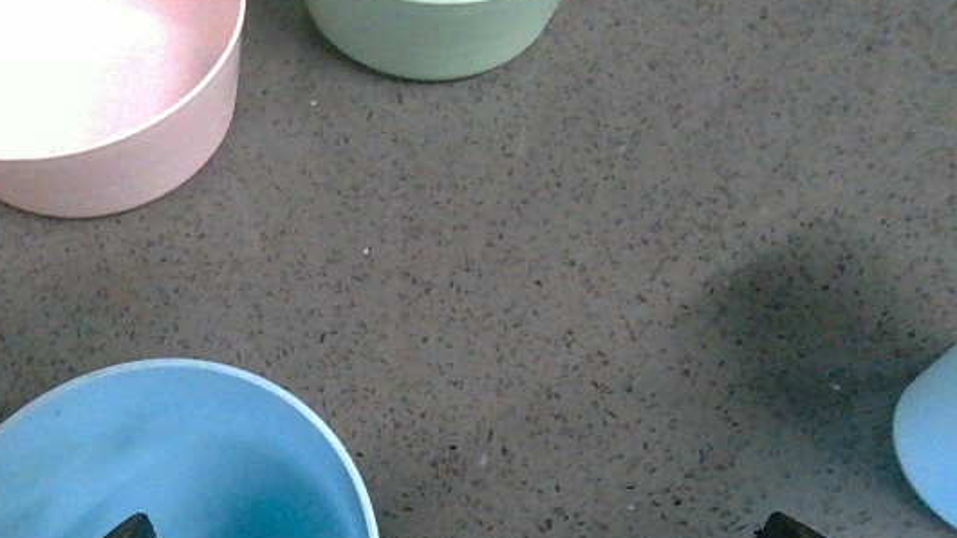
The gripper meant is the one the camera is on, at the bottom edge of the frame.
From the fingertips, the distance to the green bowl at (419,2) comes to 0.180 m.
From the end effector fingertips to the pink bowl at (62,64) it is 0.247 m.
